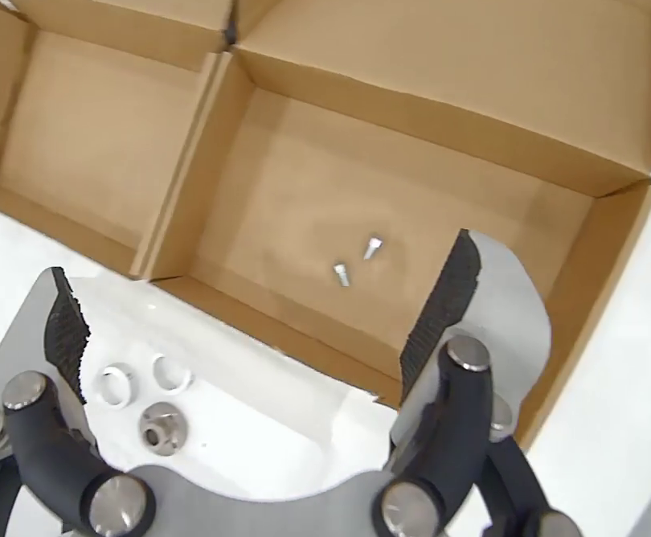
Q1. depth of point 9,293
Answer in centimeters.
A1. 43.2

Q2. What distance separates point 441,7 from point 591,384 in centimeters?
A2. 33.2

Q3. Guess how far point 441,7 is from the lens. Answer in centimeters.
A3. 32.3

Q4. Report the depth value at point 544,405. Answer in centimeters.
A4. 27.4

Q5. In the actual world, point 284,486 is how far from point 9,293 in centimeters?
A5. 40.5

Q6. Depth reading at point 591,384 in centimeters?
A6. 33.2

